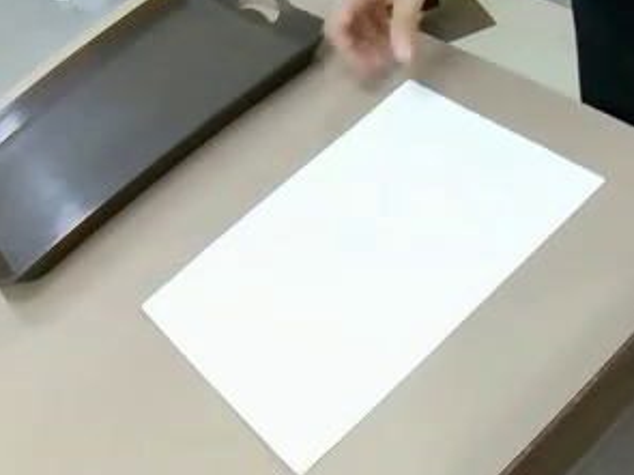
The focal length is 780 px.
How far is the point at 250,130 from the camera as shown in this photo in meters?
0.701

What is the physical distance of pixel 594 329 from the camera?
1.496 ft

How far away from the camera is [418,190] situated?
1.907 feet

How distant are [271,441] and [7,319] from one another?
1.005ft

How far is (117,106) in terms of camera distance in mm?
801

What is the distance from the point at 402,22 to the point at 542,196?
0.191 m

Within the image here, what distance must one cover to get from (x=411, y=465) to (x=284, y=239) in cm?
21.8

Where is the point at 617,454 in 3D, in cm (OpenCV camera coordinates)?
(16.6, 12.0, 39.5)

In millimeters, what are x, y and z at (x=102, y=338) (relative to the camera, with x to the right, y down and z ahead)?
(-171, 77, 595)

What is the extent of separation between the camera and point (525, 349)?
18.27 inches

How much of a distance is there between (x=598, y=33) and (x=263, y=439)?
56.2 centimetres

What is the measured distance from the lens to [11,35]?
3418 millimetres

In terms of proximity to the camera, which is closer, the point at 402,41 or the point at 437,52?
the point at 402,41

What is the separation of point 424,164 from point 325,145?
9.6 centimetres

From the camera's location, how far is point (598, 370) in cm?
43.7

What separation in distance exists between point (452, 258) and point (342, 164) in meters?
0.144

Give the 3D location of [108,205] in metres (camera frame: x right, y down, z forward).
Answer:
(-0.183, -0.030, 0.666)

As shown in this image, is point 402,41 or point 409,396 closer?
point 409,396

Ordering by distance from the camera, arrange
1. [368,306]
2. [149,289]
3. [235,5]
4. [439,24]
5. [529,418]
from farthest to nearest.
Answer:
[439,24], [235,5], [149,289], [368,306], [529,418]

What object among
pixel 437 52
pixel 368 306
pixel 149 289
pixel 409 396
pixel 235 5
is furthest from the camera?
pixel 235 5

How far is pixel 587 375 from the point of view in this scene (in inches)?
17.23

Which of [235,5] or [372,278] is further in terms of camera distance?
[235,5]

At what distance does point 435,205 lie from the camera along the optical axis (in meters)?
0.567
